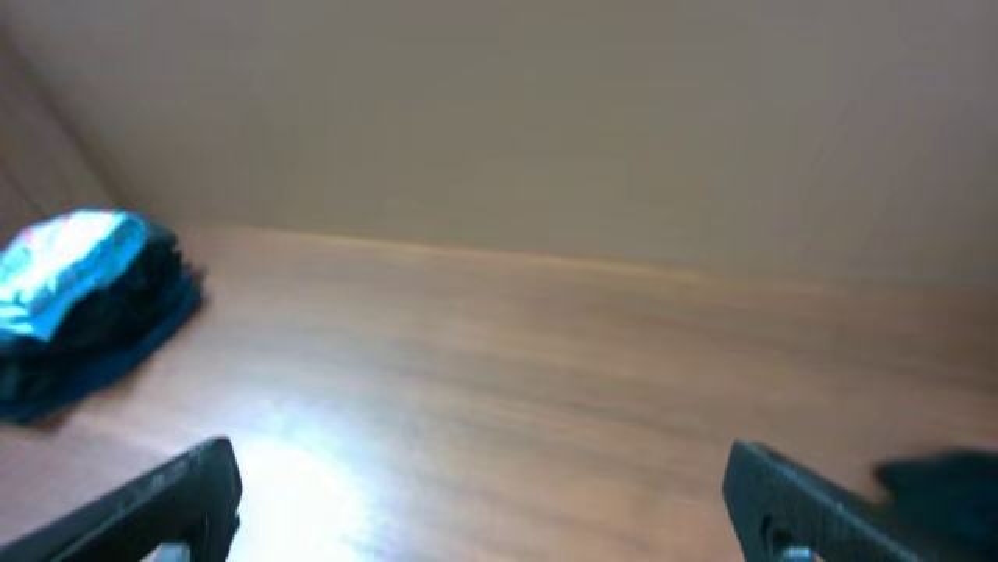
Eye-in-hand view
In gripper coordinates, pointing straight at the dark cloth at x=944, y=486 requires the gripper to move down.
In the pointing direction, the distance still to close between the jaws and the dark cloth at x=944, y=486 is 0.179 meters.
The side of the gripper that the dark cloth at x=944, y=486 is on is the right.
